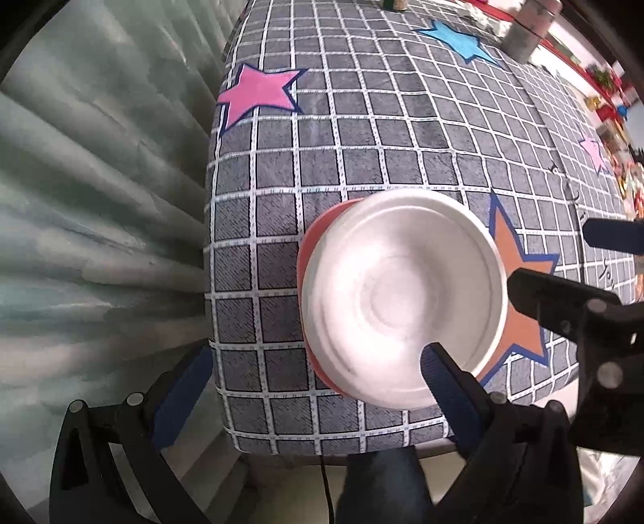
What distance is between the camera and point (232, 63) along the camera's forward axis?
0.232 metres

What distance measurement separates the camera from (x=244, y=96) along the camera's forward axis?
0.220m

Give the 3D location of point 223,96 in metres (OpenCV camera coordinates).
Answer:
(-0.113, -0.202, 0.224)

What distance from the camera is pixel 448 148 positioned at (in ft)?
0.694

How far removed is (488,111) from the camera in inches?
8.59

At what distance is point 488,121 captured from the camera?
0.217 metres

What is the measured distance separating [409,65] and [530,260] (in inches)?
11.06

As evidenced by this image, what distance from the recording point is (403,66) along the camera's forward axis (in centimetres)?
22.5

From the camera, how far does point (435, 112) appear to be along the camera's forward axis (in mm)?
216

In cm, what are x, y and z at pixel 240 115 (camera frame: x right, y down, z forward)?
(-8.4, -16.2, 21.6)

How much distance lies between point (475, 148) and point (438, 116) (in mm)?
55

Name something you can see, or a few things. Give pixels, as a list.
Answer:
- grey-green curtain (100, 181)
- white bowl (402, 298)
- pink plate (312, 241)

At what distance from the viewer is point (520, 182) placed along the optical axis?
205mm

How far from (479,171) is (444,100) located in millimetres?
100
